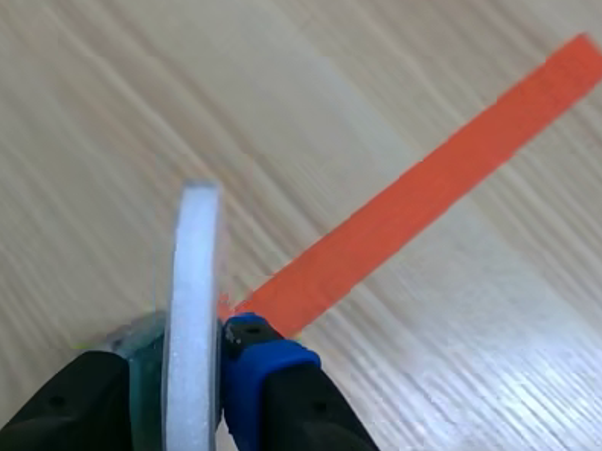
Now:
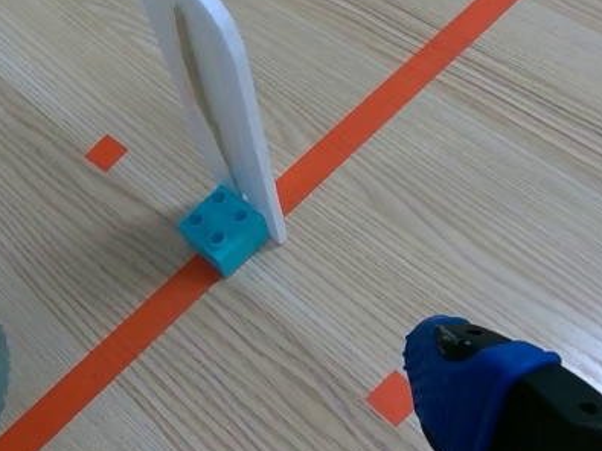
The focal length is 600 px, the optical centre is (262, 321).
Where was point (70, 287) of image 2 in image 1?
out of view
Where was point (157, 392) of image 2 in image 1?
out of view
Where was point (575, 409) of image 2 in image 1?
on the gripper
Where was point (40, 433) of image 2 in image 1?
out of view
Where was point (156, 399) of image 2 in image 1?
out of view
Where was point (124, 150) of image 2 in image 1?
out of view
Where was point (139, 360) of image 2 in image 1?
out of view
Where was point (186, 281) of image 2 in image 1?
out of view
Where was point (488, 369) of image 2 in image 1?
on the gripper
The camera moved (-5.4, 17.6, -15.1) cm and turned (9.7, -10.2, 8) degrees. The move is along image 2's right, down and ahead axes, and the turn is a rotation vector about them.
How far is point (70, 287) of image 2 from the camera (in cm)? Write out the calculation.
In image 1: out of view, so can't triangulate
Depth by eye ~ 32.3 cm
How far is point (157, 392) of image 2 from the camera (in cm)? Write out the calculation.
In image 1: out of view, so can't triangulate
Depth by eye ~ 29.3 cm
